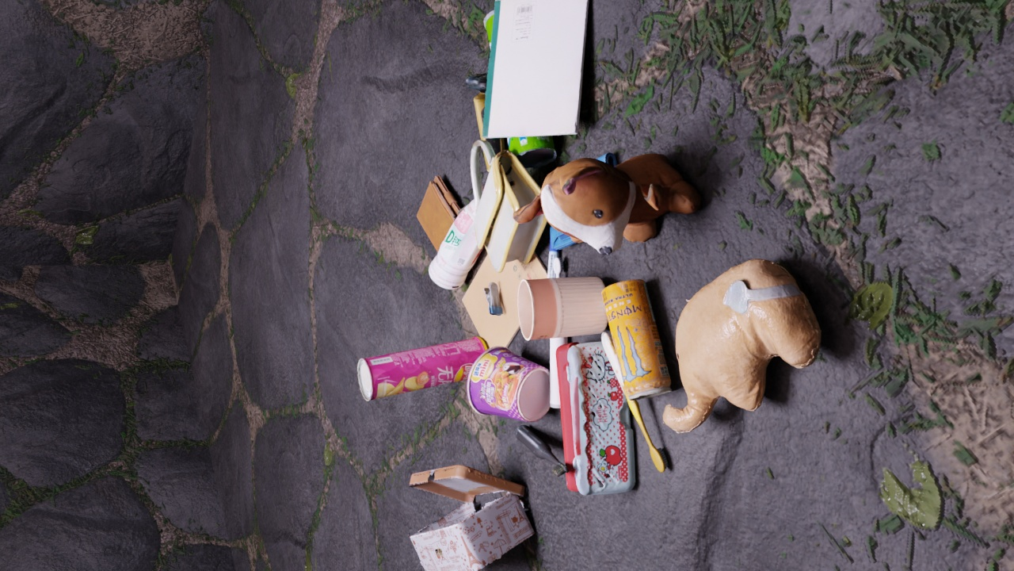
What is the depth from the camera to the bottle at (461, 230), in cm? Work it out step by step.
Opposite edges: (489, 179), (433, 283)
Real size across the view ≈ 20.0 cm
Size in pixels = sqrt((489 - 433)^2 + (283 - 179)^2) = 118 px
Focal length ≈ 730 px
Distance = focal length * real size / size in pixels = 730 * 20.0 / 118 = 123.7 cm
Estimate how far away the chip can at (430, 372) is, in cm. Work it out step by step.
Opposite edges: (357, 374), (487, 348)
Real size across the view ≈ 22.1 cm
Size in pixels = sqrt((487 - 357)^2 + (374 - 348)^2) = 133 px
Distance = focal length * real size / size in pixels = 730 * 22.1 / 133 = 121.3 cm
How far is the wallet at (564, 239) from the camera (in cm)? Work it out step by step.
Opposite edges: (605, 152), (555, 251)
Real size across the view ≈ 15.5 cm
Size in pixels = sqrt((605 - 555)^2 + (251 - 152)^2) = 111 px
Distance = focal length * real size / size in pixels = 730 * 15.5 / 111 = 101.9 cm
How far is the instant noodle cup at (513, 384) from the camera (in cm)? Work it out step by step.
Opposite edges: (466, 385), (549, 385)
Real size across the view ≈ 12.6 cm
Size in pixels = 549 - 466 = 83 px
Distance = focal length * real size / size in pixels = 730 * 12.6 / 83 = 110.8 cm
